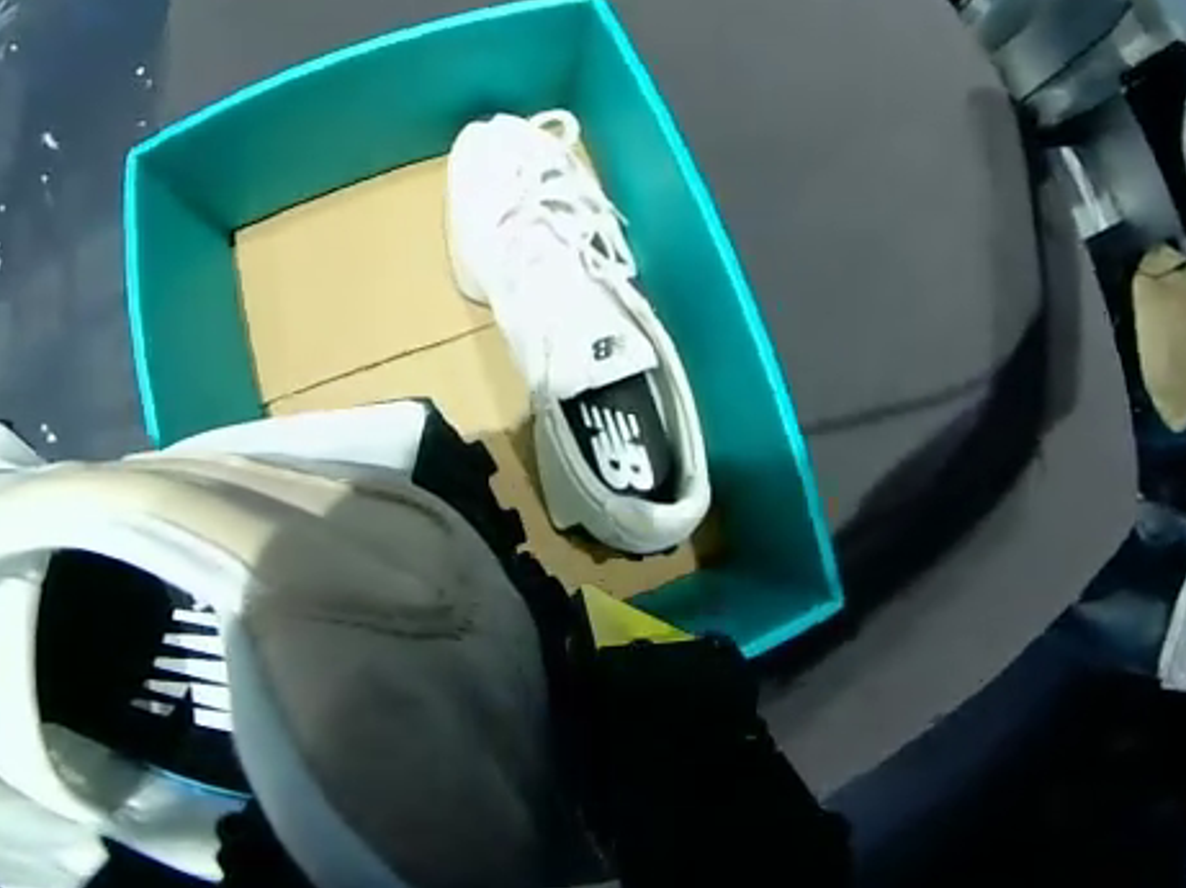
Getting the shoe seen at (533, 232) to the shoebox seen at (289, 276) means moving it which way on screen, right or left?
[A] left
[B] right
[A] left
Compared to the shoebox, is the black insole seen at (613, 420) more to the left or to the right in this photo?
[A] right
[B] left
[A] right
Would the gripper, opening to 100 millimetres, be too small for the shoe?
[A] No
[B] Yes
[A] No
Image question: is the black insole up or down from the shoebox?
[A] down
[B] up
[A] down
